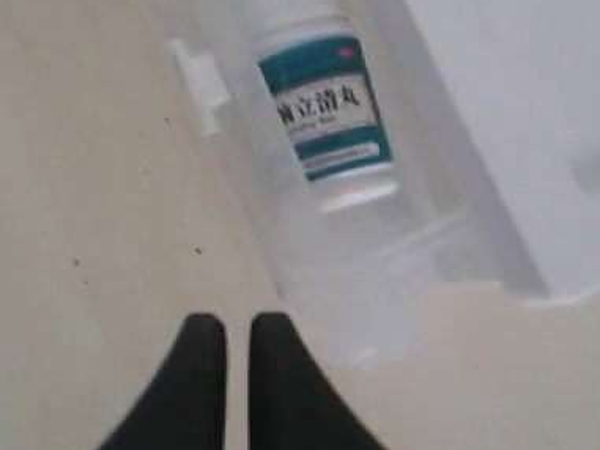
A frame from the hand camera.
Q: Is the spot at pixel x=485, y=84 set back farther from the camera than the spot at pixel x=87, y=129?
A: No
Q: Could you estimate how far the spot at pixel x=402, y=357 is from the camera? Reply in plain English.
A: The depth is 17.0 inches.
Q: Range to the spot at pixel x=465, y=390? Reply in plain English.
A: About 17.2 inches from the camera.
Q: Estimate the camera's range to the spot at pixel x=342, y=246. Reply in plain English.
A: Approximately 14.5 inches.
